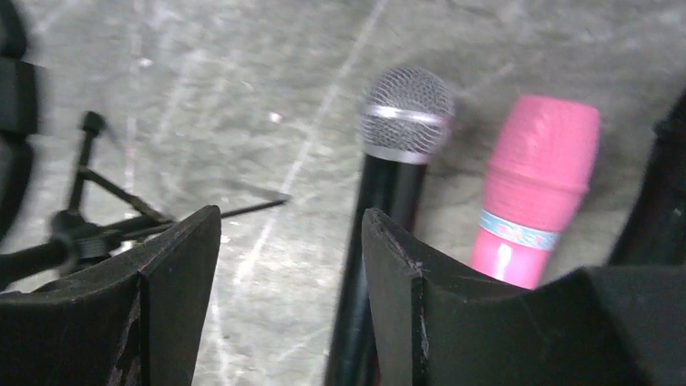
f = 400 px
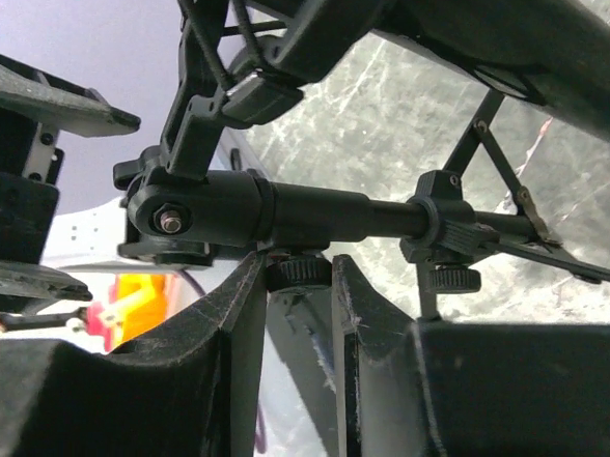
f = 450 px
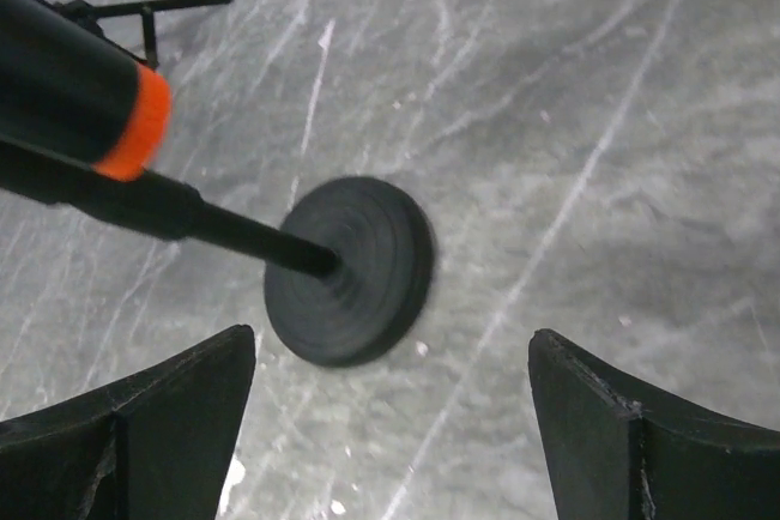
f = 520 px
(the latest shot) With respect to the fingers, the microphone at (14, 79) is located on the left.
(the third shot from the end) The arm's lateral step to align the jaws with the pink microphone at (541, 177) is 112 mm to the right.
